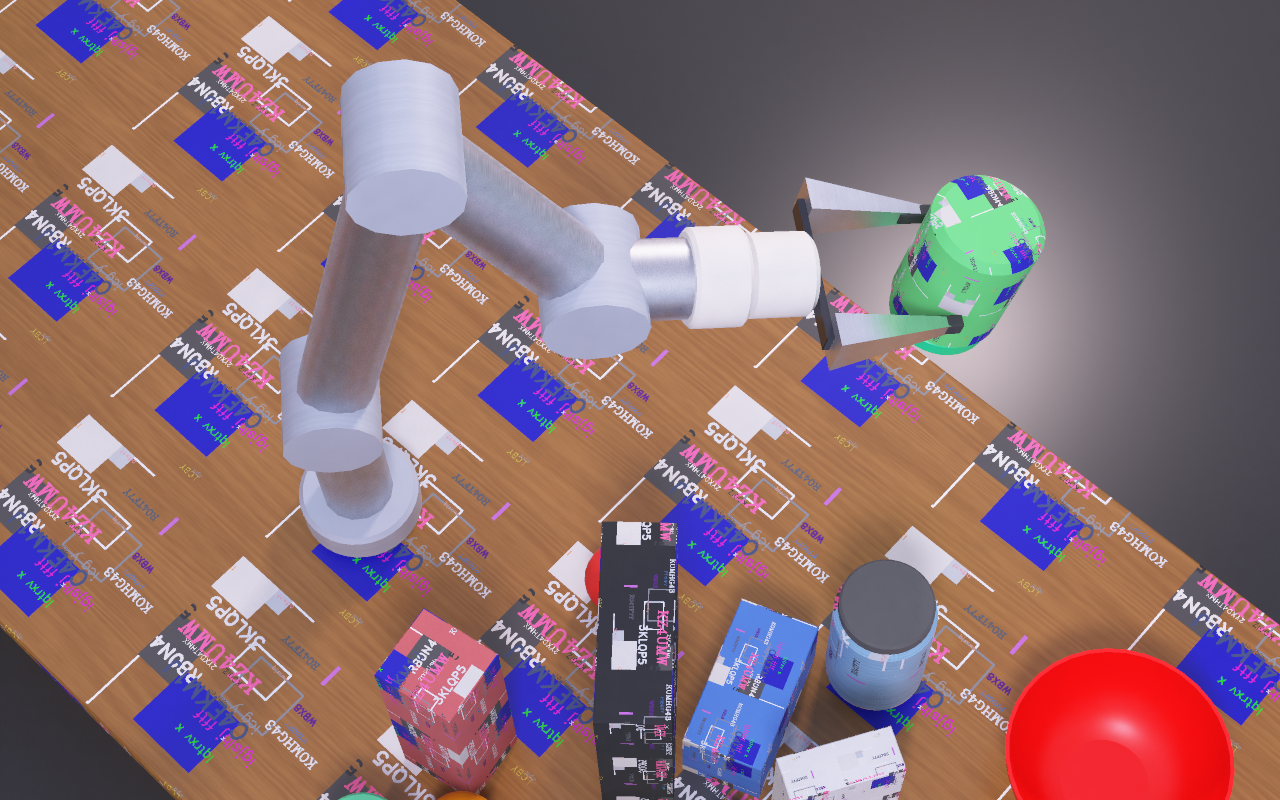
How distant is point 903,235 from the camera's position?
275.9cm

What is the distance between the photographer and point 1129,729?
1767 millimetres

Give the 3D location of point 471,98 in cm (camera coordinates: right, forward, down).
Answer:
(-16.1, 207.5, -28.9)

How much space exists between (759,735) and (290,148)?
2.446ft

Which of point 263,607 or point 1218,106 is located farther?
point 1218,106

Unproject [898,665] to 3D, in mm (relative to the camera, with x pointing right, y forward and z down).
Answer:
(201, 1689, 207)

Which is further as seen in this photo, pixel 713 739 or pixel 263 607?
pixel 263 607

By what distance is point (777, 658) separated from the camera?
5.678 feet

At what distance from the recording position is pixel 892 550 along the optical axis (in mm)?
1852

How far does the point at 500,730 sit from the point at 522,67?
27.23 inches

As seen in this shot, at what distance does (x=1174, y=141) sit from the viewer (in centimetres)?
281.7

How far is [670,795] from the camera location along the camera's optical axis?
5.616ft

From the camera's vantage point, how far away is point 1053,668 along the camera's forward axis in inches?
67.94

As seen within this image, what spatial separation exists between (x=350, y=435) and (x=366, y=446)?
0.077 ft

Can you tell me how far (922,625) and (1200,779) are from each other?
0.266 m

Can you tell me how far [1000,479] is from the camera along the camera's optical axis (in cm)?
188.1

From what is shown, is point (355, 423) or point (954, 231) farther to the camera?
point (355, 423)

